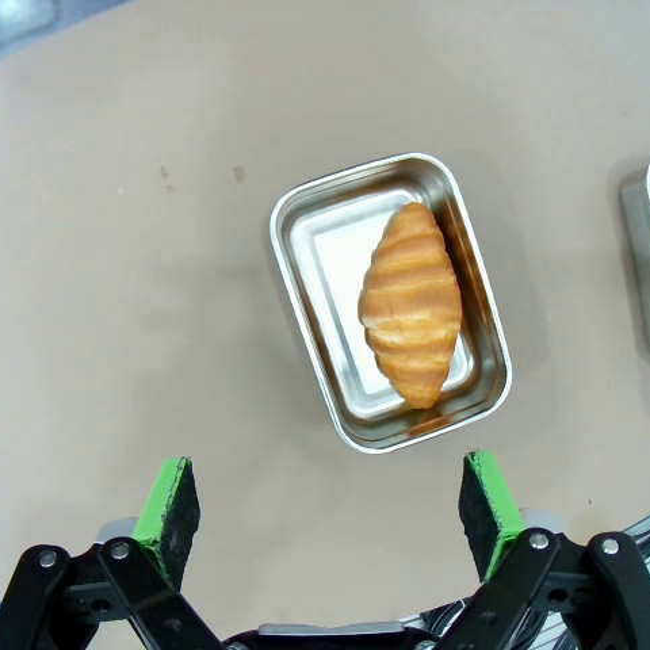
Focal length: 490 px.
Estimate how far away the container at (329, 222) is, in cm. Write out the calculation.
Actual size: about 19.0 cm
Opposite edges: (349, 170), (437, 433)
Size in pixels = sqrt((437 - 349)^2 + (433 - 170)^2) = 277 px
Distance = focal length * actual size / size in pixels = 490 * 19.0 / 277 = 33.6 cm
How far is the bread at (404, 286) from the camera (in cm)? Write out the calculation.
Actual size: about 12.5 cm
Opposite edges: (386, 228), (438, 394)
Size in pixels = sqrt((438 - 386)^2 + (394 - 228)^2) = 174 px
Distance = focal length * actual size / size in pixels = 490 * 12.5 / 174 = 35.2 cm
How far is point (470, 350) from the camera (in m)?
0.365
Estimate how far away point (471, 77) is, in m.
0.347
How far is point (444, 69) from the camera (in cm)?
34.6
